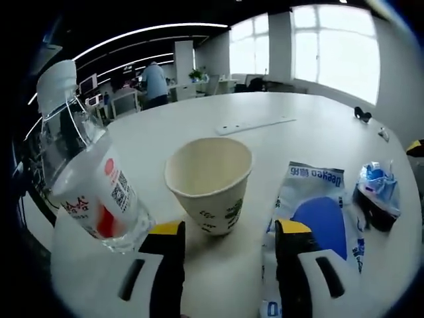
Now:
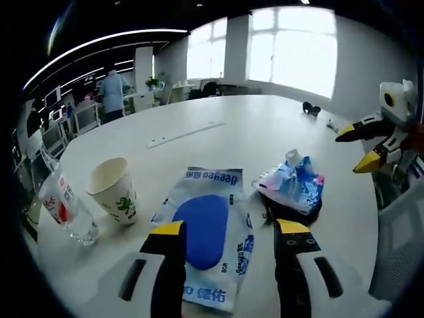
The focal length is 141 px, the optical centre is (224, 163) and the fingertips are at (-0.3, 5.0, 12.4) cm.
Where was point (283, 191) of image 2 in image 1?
[381, 195]
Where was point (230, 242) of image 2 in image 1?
[349, 246]
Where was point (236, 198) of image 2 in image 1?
[344, 201]
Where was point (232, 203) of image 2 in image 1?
[342, 206]
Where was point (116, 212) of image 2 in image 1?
[216, 222]
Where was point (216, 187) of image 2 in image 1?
[327, 188]
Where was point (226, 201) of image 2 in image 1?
[337, 204]
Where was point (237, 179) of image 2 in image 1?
[340, 181]
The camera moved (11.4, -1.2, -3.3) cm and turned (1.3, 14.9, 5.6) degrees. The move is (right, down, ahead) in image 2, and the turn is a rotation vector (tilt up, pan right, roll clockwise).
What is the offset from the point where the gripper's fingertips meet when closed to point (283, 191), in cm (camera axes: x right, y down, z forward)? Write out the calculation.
Match in image 1: (381, 195)
Lens distortion: too large to triangulate
Depth by eye ≈ 17.9 cm
Right of the camera ≈ 8.0 cm
Down from the camera ≈ 3.8 cm
From the fingertips = (right, down, depth) - fingertips = (8.0, 3.8, 17.9) - (-0.3, 5.0, 12.4) = (8.3, -1.2, 5.5) cm
Between the fingers? no
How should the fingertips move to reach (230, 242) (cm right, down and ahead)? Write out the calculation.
Match in image 1: (349, 246)
Lens distortion: too large to triangulate
Depth by eye ≈ 15.4 cm
Right of the camera ≈ 0.6 cm
Down from the camera ≈ 9.8 cm
From the fingertips = (right, down, depth) - fingertips = (0.6, 9.8, 15.4) - (-0.3, 5.0, 12.4) = (0.9, 4.8, 3.0) cm
Between the fingers? no
